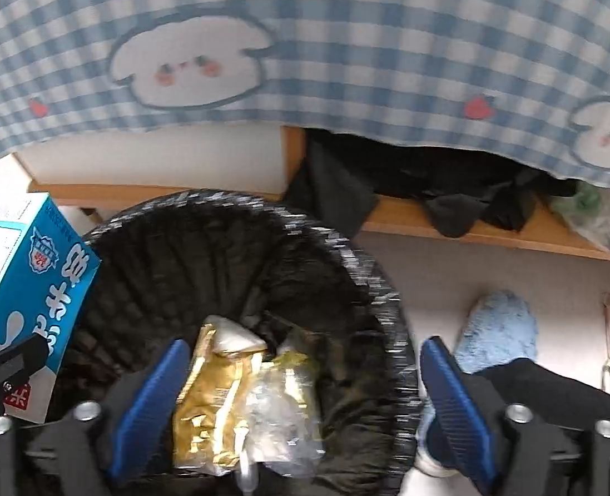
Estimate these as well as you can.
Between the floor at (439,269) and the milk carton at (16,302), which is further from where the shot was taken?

floor

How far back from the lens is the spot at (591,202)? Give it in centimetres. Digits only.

29.9

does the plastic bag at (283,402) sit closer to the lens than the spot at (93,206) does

Yes.

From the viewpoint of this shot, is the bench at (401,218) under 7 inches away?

No.

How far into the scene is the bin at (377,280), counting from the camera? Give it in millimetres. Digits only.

206

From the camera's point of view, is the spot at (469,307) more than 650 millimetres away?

No.

